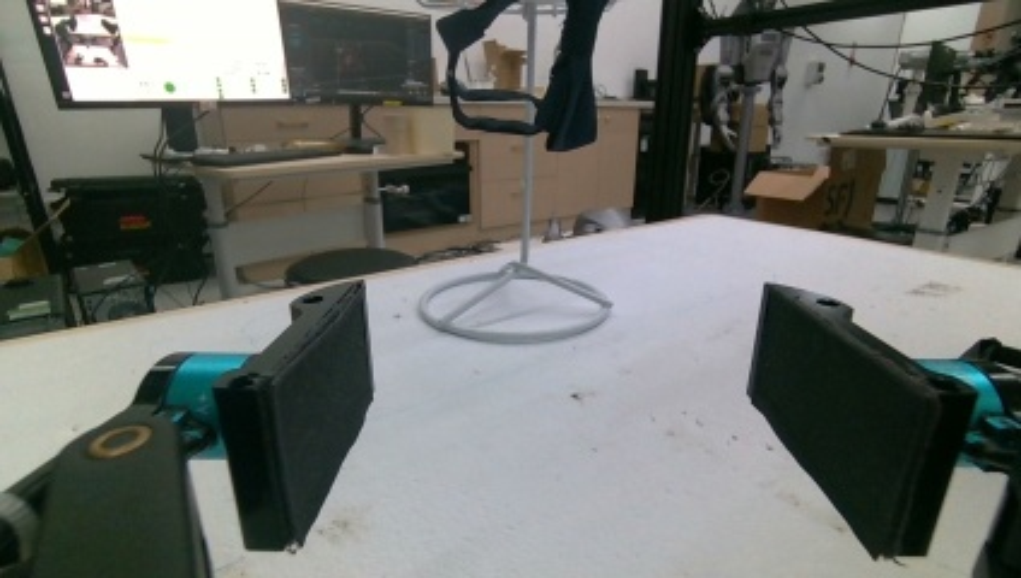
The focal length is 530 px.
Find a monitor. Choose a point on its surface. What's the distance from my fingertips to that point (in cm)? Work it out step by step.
Where the fingertips would meet: at (555, 323), depth ≈ 11.4 cm
Monitor: at (355, 46), depth ≈ 181.0 cm
Forward = object depth - fingertip depth = 181.0 - 11.4 = 169.6 cm
Right of the fingertips ≈ -55.1 cm
Down from the fingertips ≈ -84.9 cm
Distance = √(forward² + right² + down²) = √(169.6² + (-55.1)² + (-84.9)²) = 197.5 cm
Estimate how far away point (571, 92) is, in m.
0.29
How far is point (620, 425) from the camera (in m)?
0.24
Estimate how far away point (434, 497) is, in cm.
19.5
